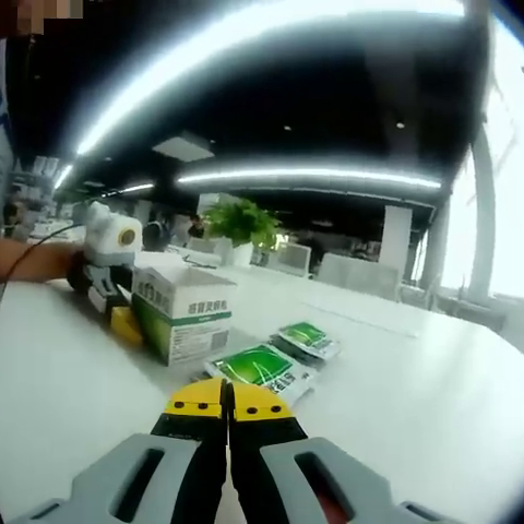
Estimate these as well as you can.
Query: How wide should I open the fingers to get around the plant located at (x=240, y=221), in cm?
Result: 20.3 cm.
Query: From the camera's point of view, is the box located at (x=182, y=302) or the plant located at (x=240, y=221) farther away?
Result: The plant.
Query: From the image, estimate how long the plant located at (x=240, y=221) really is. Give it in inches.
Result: 12.7 in.
